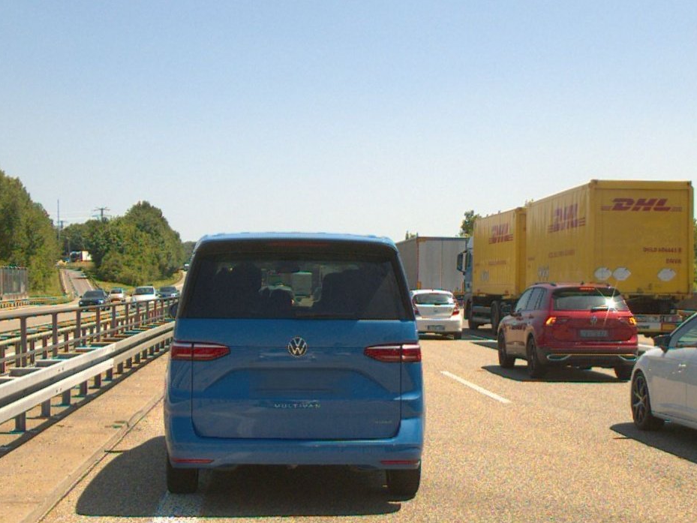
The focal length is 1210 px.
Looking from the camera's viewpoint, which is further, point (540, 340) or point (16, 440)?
point (540, 340)

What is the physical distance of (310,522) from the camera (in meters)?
7.84

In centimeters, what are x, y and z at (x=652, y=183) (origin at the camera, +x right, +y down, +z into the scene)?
(741, -180, 2985)

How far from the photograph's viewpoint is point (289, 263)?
8.54 meters

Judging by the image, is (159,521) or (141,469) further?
(141,469)

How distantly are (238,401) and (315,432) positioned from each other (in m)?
0.57

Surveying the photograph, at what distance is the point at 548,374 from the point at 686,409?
32.0 ft

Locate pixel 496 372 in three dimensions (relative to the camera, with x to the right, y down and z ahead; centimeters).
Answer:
(271, 195, 2233)

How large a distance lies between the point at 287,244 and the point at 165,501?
1.96 metres

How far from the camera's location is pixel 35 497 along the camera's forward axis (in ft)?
26.9

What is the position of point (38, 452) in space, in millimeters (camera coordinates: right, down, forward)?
(-2681, 1580, 10381)

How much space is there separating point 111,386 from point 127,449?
19.9 ft

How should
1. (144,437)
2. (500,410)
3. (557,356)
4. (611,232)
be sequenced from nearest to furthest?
(144,437), (500,410), (557,356), (611,232)

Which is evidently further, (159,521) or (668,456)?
(668,456)

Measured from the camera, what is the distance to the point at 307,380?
843 cm

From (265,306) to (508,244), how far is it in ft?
104

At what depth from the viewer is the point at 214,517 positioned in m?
8.03

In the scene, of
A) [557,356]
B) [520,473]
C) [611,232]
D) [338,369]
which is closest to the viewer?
[338,369]

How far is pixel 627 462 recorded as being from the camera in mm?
10817

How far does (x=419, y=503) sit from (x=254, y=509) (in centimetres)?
117

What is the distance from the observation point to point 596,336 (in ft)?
68.4

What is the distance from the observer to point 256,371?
27.5ft

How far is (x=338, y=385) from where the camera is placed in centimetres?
832
